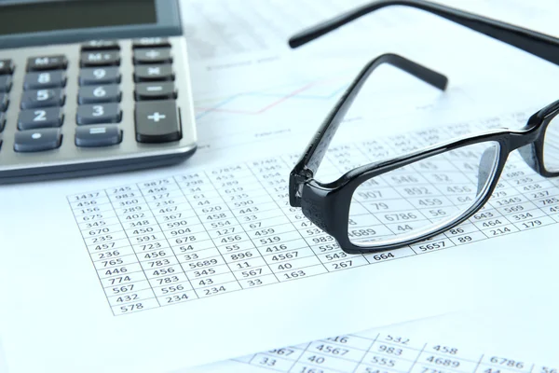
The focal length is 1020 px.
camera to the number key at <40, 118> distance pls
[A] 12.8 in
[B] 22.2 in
A
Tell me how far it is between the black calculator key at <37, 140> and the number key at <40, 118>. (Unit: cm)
1.2 cm.
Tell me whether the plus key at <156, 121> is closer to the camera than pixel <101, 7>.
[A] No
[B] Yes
B
